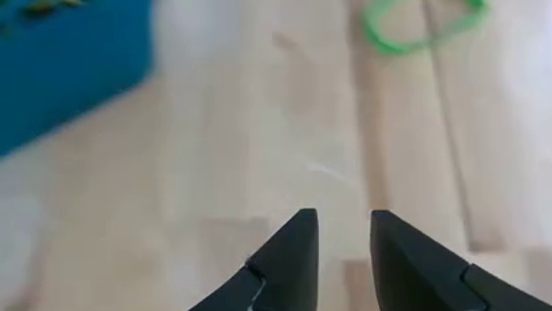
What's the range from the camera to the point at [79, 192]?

18.5 cm

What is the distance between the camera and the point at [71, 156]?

19.0 cm

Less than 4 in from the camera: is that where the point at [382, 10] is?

no

